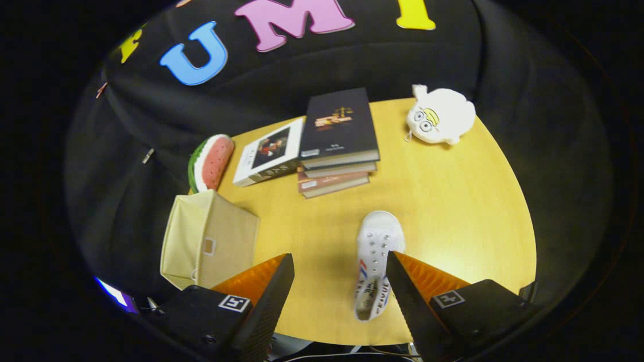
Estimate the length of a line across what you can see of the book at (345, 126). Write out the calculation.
Real span: about 16.4 cm
Edges: (302, 133), (373, 123)
Span in the image = sqrt((373 - 302)^2 + (133 - 123)^2) = 72 px
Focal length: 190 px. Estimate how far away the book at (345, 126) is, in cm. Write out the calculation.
Depth = focal length * real span / span in the image = 190 * 16.4 / 72 = 43.3 cm
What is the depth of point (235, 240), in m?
0.359
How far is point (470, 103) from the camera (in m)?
0.397
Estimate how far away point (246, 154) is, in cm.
58.8
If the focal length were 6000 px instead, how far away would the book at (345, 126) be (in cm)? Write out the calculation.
Depth = focal length * real span / span in the image = 6000 * 16.4 / 72 = 1366.7 cm
